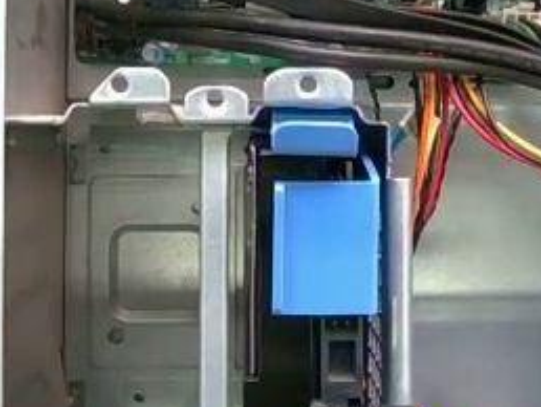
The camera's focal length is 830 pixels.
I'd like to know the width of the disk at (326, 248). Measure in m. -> My estimate is 0.021 meters.
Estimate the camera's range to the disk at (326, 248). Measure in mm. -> I'd estimate 159 millimeters.
